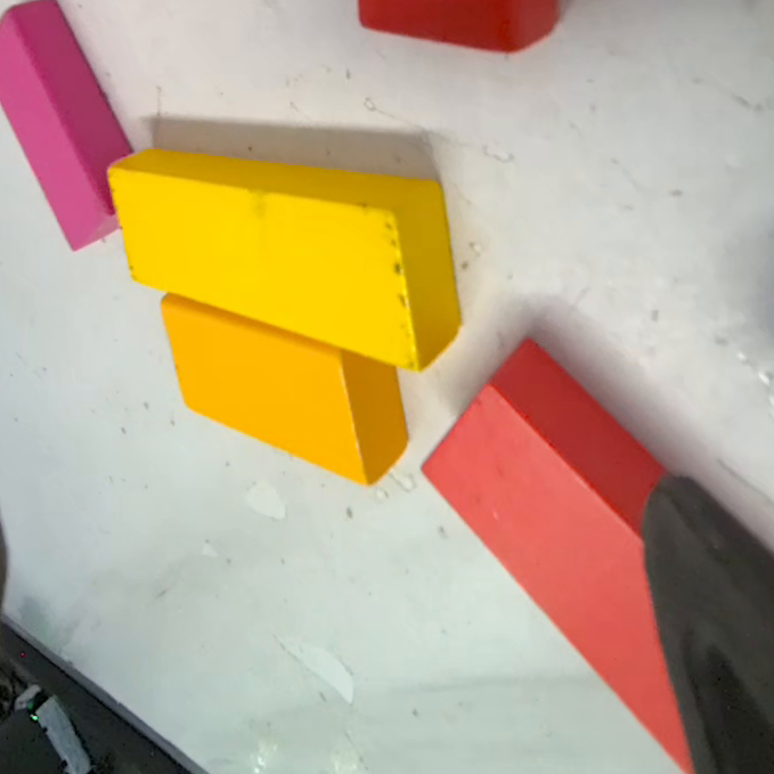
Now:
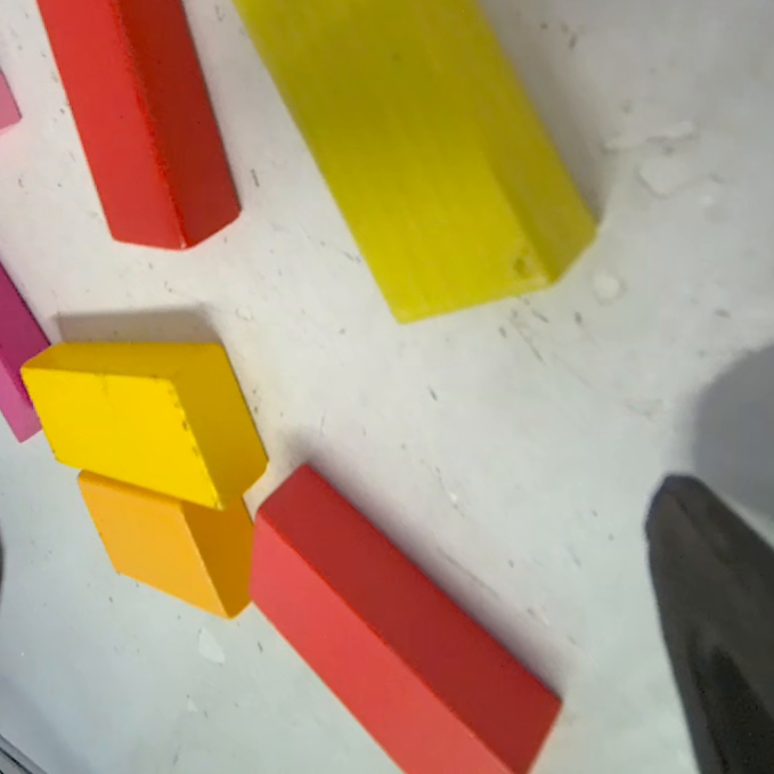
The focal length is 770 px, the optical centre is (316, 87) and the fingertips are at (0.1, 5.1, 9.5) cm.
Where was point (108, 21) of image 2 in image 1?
out of view
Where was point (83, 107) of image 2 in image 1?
out of view
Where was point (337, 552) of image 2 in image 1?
[581, 442]
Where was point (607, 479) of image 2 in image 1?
out of view
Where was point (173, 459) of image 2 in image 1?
[359, 304]
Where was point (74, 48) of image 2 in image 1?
out of view
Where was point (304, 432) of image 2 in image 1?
[541, 302]
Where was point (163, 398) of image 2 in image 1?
[373, 231]
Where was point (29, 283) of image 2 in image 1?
[117, 73]
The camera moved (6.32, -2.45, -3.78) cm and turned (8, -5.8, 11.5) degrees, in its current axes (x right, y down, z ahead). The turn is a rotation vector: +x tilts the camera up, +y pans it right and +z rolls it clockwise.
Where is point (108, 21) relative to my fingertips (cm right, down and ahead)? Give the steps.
Same point in image 1: out of view, so can't triangulate
Depth by eye ≈ 13.8 cm
Right of the camera = (x - centre x) * depth / focal length = (108 - 316) * 13.8 / 770 = -3.7 cm
Down from the camera = (y - centre y) * depth / focal length = (21 - 87) * 13.8 / 770 = -1.2 cm
From the fingertips = (right, down, depth) - fingertips = (-3.7, -1.2, 13.8) - (0.1, 5.1, 9.5) = (-3.8, -6.3, 4.3) cm
Would closing now pinch that exact spot? no
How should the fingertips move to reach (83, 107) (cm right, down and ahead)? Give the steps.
Same point in image 1: out of view, so can't triangulate
Depth by eye ≈ 15.4 cm
Right of the camera = (x - centre x) * depth / focal length = (83 - 316) * 15.4 / 770 = -4.7 cm
Down from the camera = (y - centre y) * depth / focal length = (107 - 87) * 15.4 / 770 = 0.4 cm
From the fingertips = (right, down, depth) - fingertips = (-4.7, 0.4, 15.4) - (0.1, 5.1, 9.5) = (-4.8, -4.7, 5.9) cm
Would closing now pinch that exact spot? no
